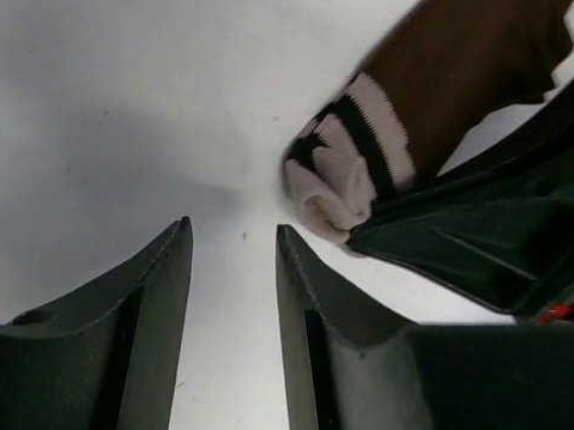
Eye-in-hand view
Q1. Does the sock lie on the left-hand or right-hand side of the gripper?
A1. Right

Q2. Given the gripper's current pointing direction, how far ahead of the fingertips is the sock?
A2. Approx. 10.9 centimetres

